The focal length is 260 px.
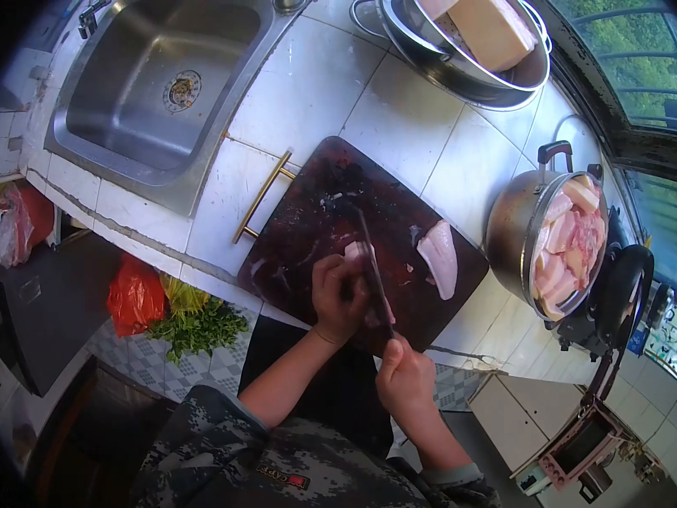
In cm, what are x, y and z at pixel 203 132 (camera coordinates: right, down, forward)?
(-20.6, -18.1, 32.3)

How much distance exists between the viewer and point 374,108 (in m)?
0.34

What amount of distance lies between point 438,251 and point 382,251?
0.08 metres

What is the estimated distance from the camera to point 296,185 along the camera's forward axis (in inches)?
13.34

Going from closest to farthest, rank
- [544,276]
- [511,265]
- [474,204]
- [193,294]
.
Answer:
[544,276]
[511,265]
[474,204]
[193,294]

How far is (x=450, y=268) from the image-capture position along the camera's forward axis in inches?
14.31

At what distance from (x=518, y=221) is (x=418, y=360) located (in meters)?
0.24

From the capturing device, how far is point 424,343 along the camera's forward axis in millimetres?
447

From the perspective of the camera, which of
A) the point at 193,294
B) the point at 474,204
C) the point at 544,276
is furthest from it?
the point at 193,294

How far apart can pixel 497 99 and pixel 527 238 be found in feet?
0.73

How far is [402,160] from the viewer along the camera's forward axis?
0.36 metres

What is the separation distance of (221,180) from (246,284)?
0.16m

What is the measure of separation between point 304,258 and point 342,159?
147mm

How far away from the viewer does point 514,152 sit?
14.66 inches

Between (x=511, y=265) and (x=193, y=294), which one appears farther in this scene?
(x=193, y=294)

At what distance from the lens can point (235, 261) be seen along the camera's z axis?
1.263 ft

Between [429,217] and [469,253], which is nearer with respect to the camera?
[429,217]

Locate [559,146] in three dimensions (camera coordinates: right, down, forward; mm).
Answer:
(316, -162, 251)

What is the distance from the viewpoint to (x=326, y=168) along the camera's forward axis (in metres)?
0.33

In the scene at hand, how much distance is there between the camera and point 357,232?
0.36 meters

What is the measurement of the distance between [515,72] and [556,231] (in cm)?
28.3

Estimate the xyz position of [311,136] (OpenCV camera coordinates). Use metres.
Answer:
(-0.041, -0.165, 0.341)
